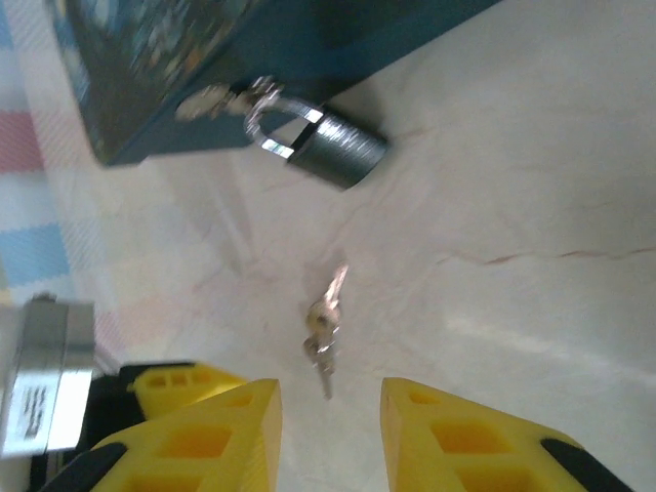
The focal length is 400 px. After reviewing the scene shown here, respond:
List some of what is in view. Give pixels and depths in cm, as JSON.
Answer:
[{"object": "tin", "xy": [308, 51], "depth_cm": 11.3}, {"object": "padlock", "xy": [329, 153], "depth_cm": 14.9}]

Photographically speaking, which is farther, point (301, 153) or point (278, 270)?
point (278, 270)

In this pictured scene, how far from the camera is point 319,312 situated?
211 millimetres

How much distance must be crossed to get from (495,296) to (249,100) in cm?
10.8

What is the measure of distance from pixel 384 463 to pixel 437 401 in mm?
152

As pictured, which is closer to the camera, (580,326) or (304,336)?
(580,326)

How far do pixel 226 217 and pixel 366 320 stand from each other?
119 millimetres

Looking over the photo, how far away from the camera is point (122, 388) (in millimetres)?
197

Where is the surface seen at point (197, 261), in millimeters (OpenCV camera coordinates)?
(-94, 11, 301)

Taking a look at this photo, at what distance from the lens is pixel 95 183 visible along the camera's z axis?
432 mm

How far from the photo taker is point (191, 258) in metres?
0.31

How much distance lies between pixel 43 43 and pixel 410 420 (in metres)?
0.56

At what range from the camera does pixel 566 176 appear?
0.382 feet

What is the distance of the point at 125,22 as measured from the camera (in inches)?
4.98

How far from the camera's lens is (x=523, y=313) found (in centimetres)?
13.5

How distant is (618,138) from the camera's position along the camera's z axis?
0.11 metres

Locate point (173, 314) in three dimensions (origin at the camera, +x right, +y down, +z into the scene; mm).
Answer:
(-134, 60, 360)

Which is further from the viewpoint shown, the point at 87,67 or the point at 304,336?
the point at 304,336
